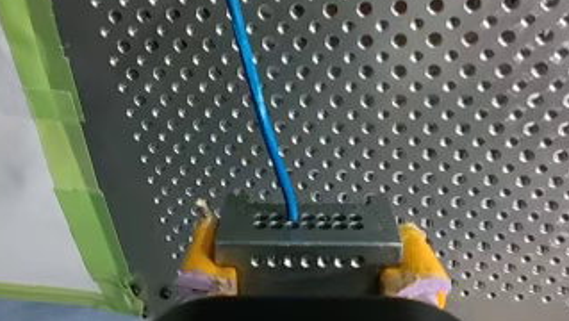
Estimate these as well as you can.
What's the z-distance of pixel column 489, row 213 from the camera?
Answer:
14.5 inches
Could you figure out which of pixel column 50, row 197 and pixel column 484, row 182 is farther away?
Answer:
pixel column 50, row 197
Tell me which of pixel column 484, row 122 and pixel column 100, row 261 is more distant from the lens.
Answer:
pixel column 100, row 261
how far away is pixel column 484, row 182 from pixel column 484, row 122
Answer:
1.9 inches
